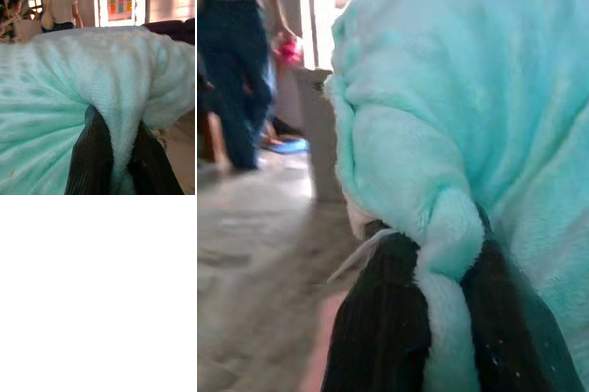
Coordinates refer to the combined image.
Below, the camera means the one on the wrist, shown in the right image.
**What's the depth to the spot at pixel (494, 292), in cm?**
roughly 6.1cm

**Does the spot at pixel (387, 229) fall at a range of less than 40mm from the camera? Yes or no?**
no

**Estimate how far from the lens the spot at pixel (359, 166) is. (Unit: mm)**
roughly 90mm

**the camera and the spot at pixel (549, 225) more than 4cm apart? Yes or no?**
yes

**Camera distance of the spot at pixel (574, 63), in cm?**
roughly 10.5cm

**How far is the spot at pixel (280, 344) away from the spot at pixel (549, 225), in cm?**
roughly 83.5cm

